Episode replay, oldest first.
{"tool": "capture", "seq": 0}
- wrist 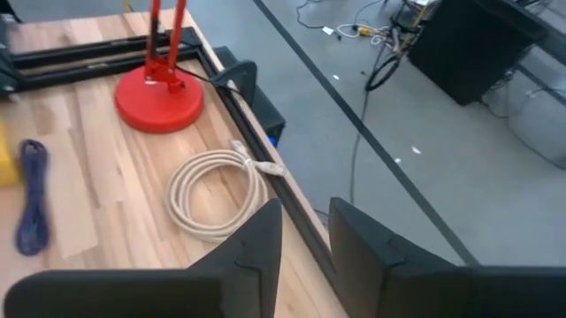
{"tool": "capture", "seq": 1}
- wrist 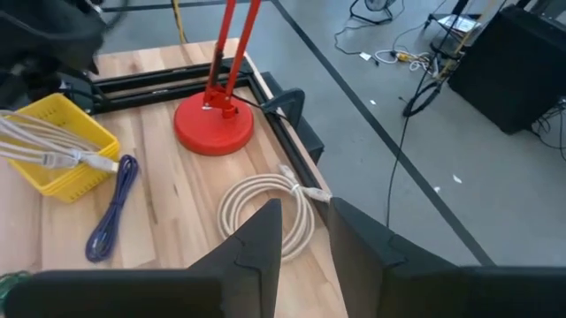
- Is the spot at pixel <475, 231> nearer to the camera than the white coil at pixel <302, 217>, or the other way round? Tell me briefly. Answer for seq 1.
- The white coil at pixel <302, 217>, I think.
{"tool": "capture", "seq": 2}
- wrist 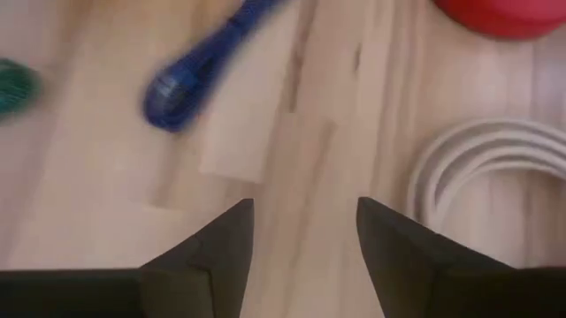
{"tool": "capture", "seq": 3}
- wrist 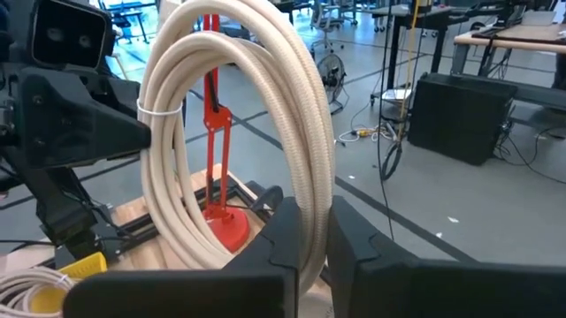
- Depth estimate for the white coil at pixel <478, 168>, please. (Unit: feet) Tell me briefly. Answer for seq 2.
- Depth: 0.6 feet.
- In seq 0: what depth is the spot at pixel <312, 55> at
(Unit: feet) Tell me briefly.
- 6.8 feet.
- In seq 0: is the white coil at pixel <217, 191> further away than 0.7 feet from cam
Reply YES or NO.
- YES
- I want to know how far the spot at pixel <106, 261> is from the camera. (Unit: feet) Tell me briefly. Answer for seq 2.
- Roughly 0.5 feet.
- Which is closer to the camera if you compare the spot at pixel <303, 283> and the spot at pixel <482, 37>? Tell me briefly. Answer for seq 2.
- The spot at pixel <303, 283> is closer.
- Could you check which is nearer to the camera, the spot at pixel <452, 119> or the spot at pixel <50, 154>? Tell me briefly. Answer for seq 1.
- The closer one is the spot at pixel <50, 154>.
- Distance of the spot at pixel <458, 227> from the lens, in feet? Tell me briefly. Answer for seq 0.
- Somewhere near 5.0 feet.
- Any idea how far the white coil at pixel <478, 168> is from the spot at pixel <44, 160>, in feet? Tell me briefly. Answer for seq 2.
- Estimated: 0.9 feet.
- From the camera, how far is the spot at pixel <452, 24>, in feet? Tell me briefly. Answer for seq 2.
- About 0.7 feet from the camera.
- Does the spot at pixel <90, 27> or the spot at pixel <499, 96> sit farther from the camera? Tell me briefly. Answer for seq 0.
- The more distant is the spot at pixel <499, 96>.
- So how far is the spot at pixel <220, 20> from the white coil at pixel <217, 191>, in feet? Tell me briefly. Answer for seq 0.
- 6.5 feet
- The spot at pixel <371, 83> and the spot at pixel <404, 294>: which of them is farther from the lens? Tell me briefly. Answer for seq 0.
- The farther one is the spot at pixel <371, 83>.
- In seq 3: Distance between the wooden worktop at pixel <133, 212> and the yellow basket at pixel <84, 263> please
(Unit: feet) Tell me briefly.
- Around 0.7 feet.
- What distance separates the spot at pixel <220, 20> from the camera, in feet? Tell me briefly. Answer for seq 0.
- It's roughly 6.8 feet from the lens.
